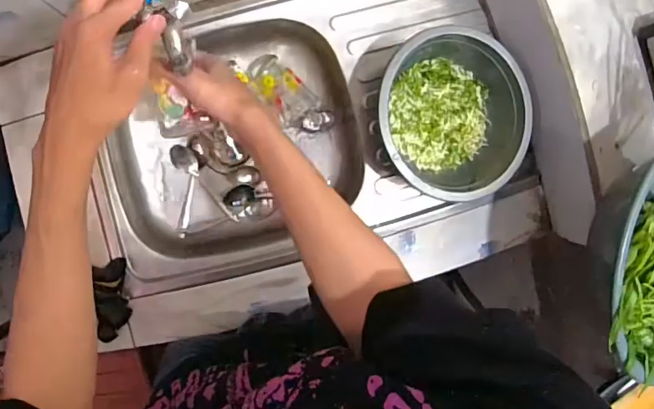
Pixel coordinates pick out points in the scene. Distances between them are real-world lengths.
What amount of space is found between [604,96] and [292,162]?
47.3cm

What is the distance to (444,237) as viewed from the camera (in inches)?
31.45

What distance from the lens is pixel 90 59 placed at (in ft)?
1.07

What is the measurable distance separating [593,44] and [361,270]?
0.49 metres

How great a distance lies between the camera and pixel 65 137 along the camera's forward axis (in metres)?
0.33

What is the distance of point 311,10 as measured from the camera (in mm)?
754

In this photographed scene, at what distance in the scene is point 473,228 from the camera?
2.629 feet

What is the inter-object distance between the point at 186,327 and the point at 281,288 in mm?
158

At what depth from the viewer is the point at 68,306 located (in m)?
0.36

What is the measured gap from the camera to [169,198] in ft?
2.72

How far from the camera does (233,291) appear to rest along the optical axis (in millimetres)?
763

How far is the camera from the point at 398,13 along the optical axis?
0.78 meters

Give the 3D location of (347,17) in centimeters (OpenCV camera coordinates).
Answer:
(4.1, -28.3, 76.0)

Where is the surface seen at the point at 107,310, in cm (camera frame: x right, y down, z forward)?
(-32.6, 17.1, 72.9)

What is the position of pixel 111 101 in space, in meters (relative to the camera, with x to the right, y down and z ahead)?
(-0.157, -0.075, 0.349)
